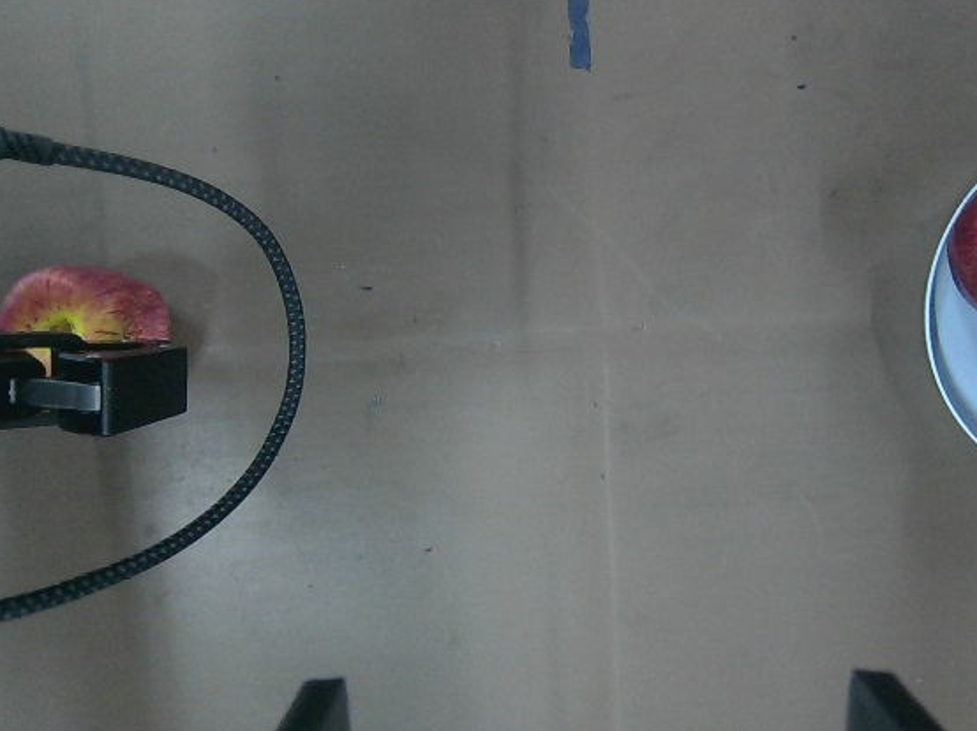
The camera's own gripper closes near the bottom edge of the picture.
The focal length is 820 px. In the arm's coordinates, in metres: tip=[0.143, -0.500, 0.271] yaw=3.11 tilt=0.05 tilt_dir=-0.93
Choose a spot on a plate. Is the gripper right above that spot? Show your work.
Plate: at (974, 351)
Going straight down, the gripper lands at: (574, 484)
Error right in the picture: about 0.199 m
Error up in the picture: about 0.065 m
Picture right, in the arm's axes = (cos(yaw), sin(yaw)) = (cos(3.11), sin(3.11)) = (-1.000, 0.032)
Picture up, in the arm's axes = (-sin(yaw), cos(yaw)) = (-0.032, -1.000)
Move = error right * picture right + error up * picture up = 0.199 * (-1.000, 0.032) + 0.065 * (-0.032, -1.000) = (-0.201, -0.059) m
Target = tip + move = (0.143, -0.500) + (-0.201, -0.059) = (-0.058, -0.559) m
Distance to move = sqrt((-0.201)^2 + (-0.059)^2) = 0.209 m
Lined up (within 0.02 m)? 0.209 >= 0.02, so no
